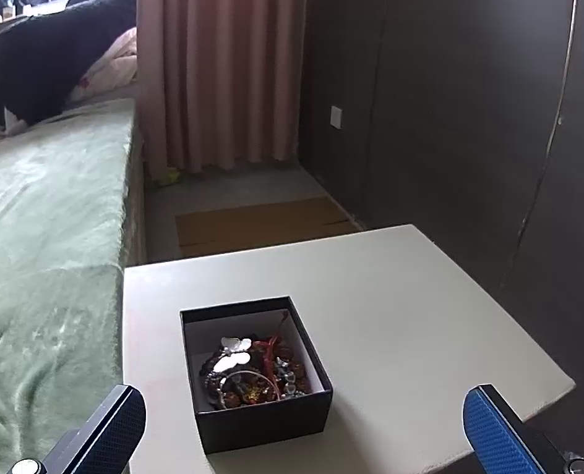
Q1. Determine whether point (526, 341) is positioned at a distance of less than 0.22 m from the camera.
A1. no

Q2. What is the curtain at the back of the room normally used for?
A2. It is normally used to cover a window or doorway for privacy or to block light.

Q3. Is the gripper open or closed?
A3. The gripper is open.

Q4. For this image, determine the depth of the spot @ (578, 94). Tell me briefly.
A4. The spot @ (578, 94) lies at roughly 0.546 m from the camera.

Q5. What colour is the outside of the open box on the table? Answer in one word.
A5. Black

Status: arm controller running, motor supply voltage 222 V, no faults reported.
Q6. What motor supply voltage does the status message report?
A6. 222 V

